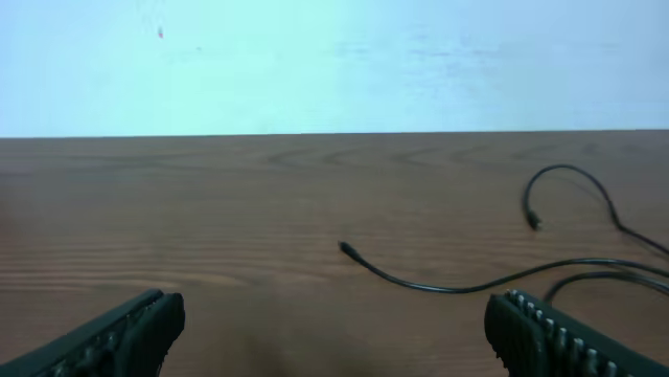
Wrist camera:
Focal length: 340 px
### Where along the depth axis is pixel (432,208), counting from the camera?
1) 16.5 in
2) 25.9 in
1

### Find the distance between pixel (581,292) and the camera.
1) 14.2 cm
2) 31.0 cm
2

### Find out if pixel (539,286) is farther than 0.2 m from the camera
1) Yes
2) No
1

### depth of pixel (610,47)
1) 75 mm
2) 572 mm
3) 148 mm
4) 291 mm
2

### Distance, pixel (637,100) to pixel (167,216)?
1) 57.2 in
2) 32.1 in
2

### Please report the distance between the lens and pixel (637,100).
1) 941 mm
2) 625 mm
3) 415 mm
2

